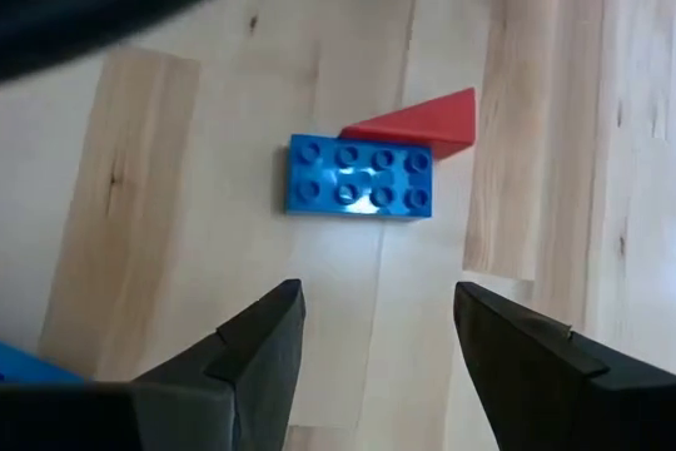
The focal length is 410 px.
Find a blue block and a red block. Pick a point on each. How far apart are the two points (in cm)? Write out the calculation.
Blue block: at (354, 177), depth ≈ 17.7 cm
Red block: at (435, 124), depth ≈ 18.0 cm
Difference across the image ≈ 4.3 cm
Depth difference = 18.0 − 17.7 = 0.3 cm
Total distance = √(difference across the image² + depth difference²) = √(4.3² + 0.3²) = 4.3 cm
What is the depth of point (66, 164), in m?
0.164
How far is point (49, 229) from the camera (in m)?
0.161
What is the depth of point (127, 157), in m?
0.171
